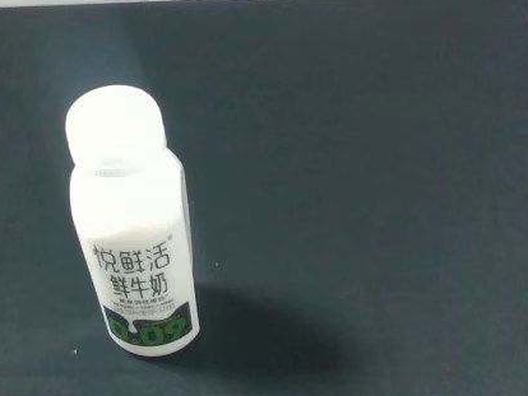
**Question:** Before the grasp: does the rounded white cap fit within a 7.9 cm grip aperture?
**Answer:** yes

**Question:** How broad is the bottle, in cm?
**Answer:** Looks like 5.2 cm.

**Question:** Based on this photo, what's the distance between the rounded white cap located at (114, 125) and the bottle located at (128, 183), in cm?
**Answer:** approx 2.6 cm

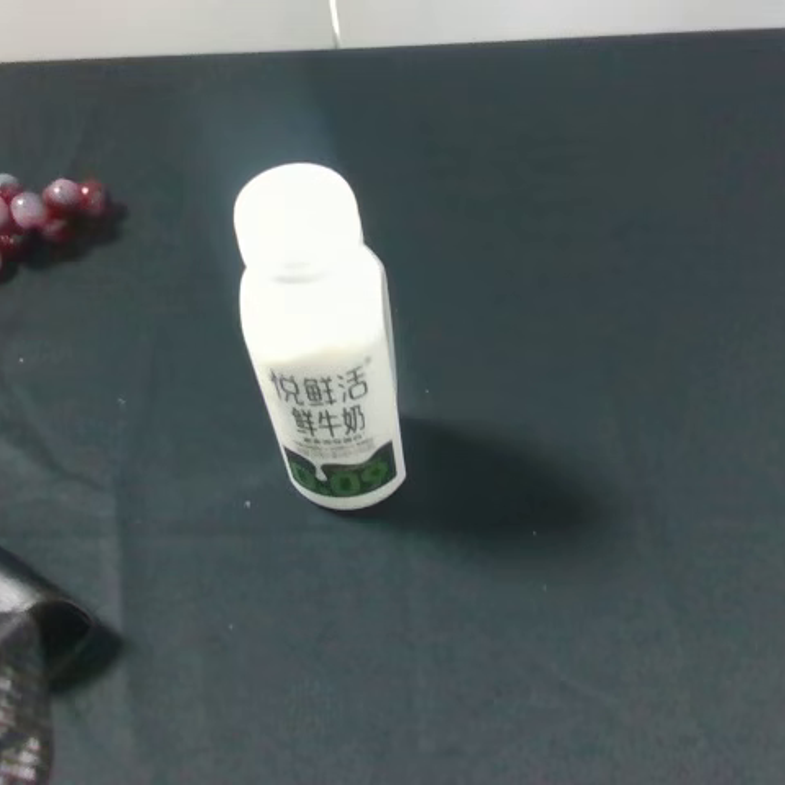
**Question:** Based on this photo, what's the distance between the rounded white cap located at (296, 216) and the bottle located at (314, 295), in cm?
**Answer:** approx 2.7 cm

